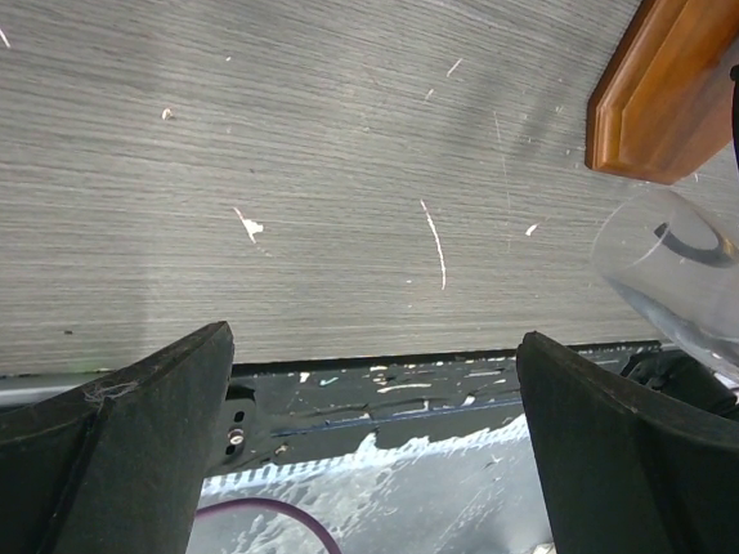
Let me know the depth of pixel (661, 356). (Unit: centimeters)
The camera is 54.4 cm from pixel (661, 356).
If you stretched a string from pixel (605, 454) straight to pixel (447, 281), how long would it be (centimeters)?
About 25.3 cm apart.
Is pixel (286, 523) more remote from the camera than pixel (13, 240)?
yes
If you stretched a string from pixel (334, 165) straight to pixel (286, 523), how long would it be (centimeters)?
About 35.1 cm, straight-line.
From this vantage point, how far off is pixel (447, 281) (centimeters)?
The camera is 34.2 cm from pixel (447, 281).
